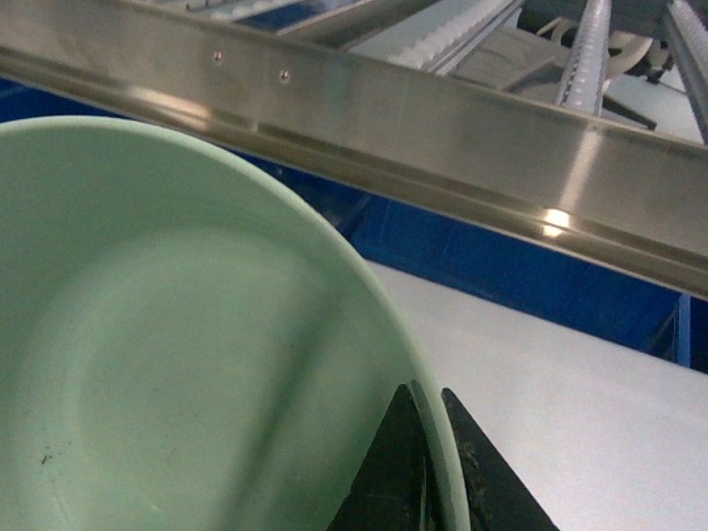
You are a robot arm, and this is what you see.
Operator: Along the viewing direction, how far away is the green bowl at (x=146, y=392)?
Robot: 125 millimeters
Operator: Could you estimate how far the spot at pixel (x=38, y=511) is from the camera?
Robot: 123 millimeters
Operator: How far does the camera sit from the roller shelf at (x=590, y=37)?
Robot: 655 millimeters
